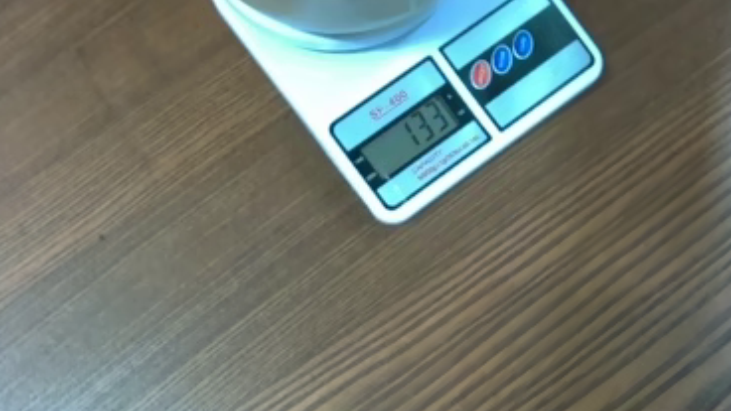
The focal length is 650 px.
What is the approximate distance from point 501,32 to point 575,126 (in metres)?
0.07

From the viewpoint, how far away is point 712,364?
32.2 cm

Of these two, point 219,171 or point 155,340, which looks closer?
point 155,340

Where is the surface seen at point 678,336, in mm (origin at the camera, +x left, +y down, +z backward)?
(-164, 69, -326)

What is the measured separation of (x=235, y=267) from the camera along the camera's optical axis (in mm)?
343

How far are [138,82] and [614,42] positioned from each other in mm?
269

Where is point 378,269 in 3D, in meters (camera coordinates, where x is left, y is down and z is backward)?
(-0.007, 0.034, -0.340)

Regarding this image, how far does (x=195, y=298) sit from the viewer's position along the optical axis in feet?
1.11

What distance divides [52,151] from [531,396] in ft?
0.95

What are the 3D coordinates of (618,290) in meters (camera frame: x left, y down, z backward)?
(-0.134, 0.045, -0.333)

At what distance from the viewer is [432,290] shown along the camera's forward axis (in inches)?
13.23

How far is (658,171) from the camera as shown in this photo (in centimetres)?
34.8

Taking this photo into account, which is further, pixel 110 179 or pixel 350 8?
pixel 110 179

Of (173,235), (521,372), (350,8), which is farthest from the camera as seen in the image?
(173,235)

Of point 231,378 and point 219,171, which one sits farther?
point 219,171

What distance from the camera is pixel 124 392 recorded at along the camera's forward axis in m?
0.33

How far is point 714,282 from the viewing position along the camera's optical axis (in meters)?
0.33

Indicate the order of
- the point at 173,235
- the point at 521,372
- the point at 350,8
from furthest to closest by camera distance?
the point at 173,235
the point at 521,372
the point at 350,8

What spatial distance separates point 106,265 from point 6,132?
9.6 centimetres

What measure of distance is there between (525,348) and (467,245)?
0.06 m

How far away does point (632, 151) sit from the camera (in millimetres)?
352

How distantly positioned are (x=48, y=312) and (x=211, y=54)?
0.542ft

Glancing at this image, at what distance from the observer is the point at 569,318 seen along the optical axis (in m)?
0.33
